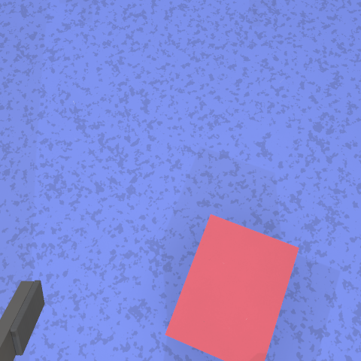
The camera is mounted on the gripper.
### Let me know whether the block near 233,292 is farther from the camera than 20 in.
no

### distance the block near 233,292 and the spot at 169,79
6.4 in

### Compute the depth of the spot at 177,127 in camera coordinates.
10.9 in

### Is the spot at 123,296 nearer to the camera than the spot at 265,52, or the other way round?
the spot at 123,296

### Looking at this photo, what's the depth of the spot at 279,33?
11.7 in

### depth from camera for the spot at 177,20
12.0 in

